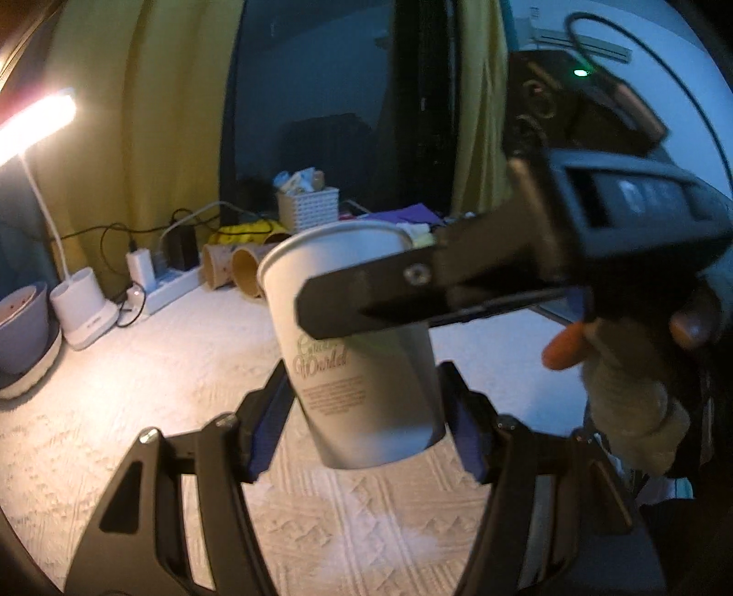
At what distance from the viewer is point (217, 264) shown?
0.373 m

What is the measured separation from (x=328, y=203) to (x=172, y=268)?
1.032ft

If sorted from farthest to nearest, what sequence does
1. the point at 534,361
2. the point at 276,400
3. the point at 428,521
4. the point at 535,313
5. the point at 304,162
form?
the point at 304,162 → the point at 535,313 → the point at 534,361 → the point at 428,521 → the point at 276,400

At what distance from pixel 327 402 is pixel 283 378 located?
23mm

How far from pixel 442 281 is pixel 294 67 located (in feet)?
2.587

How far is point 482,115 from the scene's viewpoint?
88.7 centimetres

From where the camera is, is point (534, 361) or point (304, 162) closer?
point (534, 361)

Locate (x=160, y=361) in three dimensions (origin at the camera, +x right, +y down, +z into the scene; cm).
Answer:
(-22.8, 7.1, 24.6)

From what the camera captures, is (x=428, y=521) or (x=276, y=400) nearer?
(x=276, y=400)

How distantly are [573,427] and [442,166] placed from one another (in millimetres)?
1082

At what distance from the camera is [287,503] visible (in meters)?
0.142

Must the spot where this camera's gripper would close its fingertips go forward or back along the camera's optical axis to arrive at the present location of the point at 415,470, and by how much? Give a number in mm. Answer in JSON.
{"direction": "forward", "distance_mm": 38}

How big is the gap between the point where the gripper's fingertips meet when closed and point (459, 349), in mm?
193

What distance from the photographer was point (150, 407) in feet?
0.620

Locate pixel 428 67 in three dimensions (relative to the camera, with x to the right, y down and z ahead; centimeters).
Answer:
(25.8, -92.8, 82.9)

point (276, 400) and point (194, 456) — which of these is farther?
point (276, 400)

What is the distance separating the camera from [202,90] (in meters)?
0.302

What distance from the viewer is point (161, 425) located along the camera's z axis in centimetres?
17.5

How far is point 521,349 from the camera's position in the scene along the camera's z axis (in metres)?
0.287

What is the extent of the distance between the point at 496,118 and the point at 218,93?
104.9 cm

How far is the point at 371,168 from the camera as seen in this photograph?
1019mm

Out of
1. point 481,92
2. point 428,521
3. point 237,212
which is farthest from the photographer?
point 481,92

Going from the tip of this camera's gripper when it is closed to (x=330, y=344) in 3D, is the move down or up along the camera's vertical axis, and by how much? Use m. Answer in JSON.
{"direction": "up", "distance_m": 0.020}

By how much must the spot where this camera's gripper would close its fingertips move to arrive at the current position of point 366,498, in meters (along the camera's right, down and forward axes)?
(0.001, 0.096, 0.019)

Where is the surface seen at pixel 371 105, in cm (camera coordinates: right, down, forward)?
(2.7, -73.0, 88.5)

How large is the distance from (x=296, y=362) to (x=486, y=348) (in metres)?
0.258

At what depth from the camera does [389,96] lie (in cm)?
97.1
